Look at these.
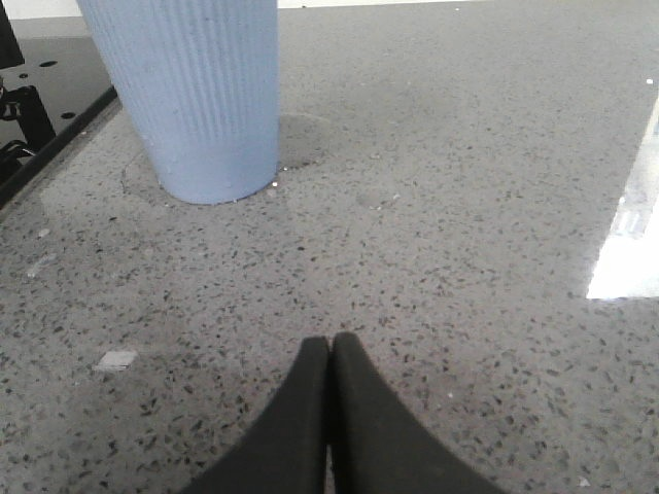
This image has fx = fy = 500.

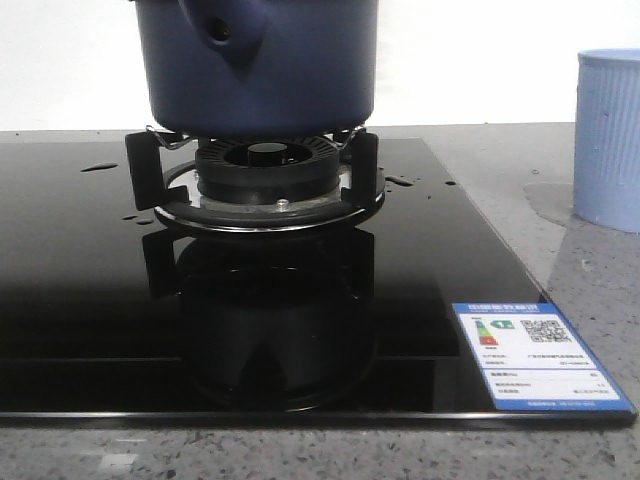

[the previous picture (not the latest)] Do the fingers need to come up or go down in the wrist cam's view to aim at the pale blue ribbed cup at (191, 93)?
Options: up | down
up
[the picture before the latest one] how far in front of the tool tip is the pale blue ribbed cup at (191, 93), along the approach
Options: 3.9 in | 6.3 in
3.9 in
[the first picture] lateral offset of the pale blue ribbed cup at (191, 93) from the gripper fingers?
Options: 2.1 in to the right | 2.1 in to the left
2.1 in to the left
